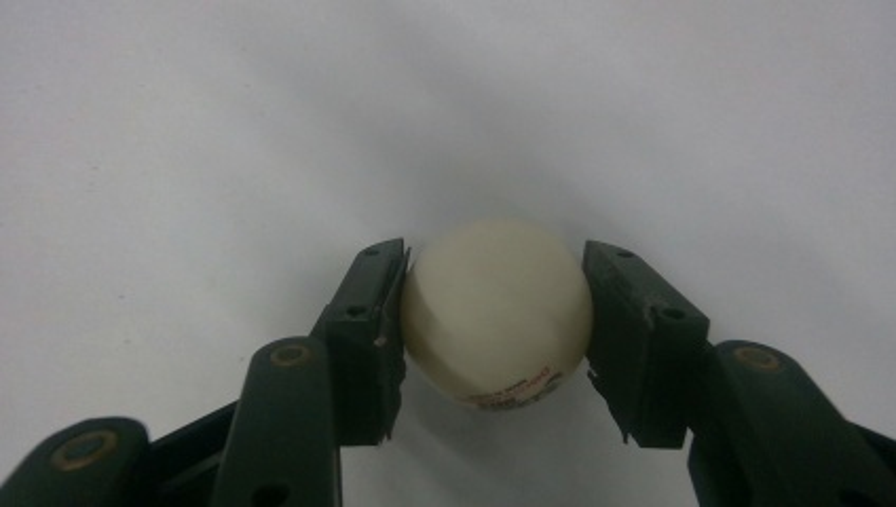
What's the distance to the cream ping-pong ball at (495, 296) from the camera position in centimeters? No need to be exact.
Answer:
7 centimetres
Quick one: is the cream ping-pong ball at (495, 296) under 6 centimetres wide?
Answer:
yes
